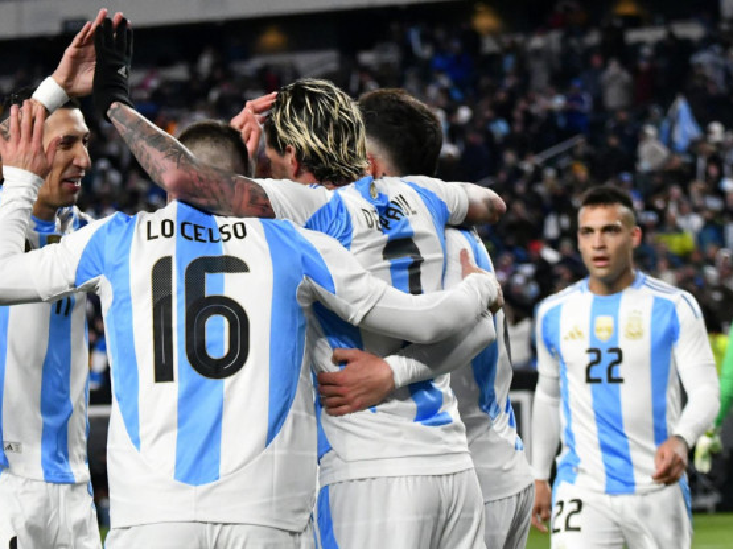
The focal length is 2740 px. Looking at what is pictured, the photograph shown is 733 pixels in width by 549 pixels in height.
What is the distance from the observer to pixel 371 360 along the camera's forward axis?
7.55m

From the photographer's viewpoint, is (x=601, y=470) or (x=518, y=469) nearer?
(x=518, y=469)

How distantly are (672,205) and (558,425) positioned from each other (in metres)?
24.0

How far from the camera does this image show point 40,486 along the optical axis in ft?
28.4

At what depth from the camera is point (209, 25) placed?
64290 mm

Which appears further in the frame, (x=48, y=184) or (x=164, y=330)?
(x=48, y=184)

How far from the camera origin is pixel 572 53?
49900 millimetres

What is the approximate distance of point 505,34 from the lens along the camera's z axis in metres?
60.1

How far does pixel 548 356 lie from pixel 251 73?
44.8m

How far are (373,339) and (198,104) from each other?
4676 cm

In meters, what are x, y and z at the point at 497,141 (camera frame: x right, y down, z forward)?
(2.19, -2.23, 45.98)

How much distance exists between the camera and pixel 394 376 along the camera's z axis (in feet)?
24.8

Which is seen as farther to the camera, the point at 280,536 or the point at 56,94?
the point at 56,94

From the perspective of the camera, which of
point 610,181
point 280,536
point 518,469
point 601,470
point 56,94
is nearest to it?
point 280,536

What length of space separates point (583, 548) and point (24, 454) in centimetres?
404

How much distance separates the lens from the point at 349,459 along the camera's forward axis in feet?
25.2

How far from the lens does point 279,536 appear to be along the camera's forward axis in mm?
6788

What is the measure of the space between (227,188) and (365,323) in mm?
521

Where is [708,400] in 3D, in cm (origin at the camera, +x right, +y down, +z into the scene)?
(148, 55, 1186)

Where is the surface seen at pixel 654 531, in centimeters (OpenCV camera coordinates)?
(126, 112, 1199)

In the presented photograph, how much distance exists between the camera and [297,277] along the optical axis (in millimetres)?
7022

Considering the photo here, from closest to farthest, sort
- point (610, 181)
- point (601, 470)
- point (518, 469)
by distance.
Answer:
1. point (518, 469)
2. point (601, 470)
3. point (610, 181)

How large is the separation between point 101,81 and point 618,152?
34.1 metres
